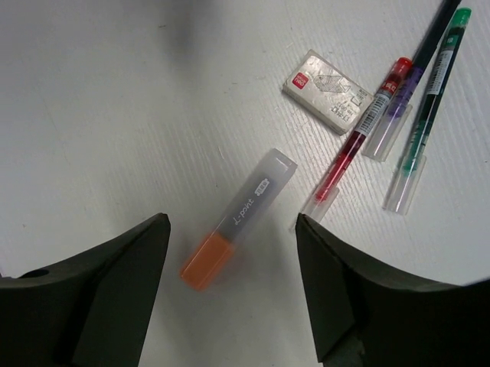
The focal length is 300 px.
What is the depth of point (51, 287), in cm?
6.0
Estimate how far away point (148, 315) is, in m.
0.12
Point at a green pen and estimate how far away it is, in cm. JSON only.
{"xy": [426, 95], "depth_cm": 20.2}
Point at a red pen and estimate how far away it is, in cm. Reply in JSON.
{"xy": [357, 141], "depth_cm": 20.5}
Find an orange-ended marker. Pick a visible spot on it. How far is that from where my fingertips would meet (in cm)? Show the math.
Where the fingertips would meet: at (232, 221), depth ≈ 14.9 cm
Orange-ended marker: at (238, 217), depth ≈ 21.1 cm
Forward = object depth − fingertip depth = 21.1 − 14.9 = 6.2 cm
Right of the fingertips ≈ 0.2 cm
Down from the fingertips ≈ 0.4 cm
Straight-line distance = √(forward² + right² + down²) = √(6.2² + 0.2² + 0.4²) = 6.2 cm
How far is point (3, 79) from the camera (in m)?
0.24
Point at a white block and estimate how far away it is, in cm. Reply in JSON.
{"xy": [327, 92], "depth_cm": 19.8}
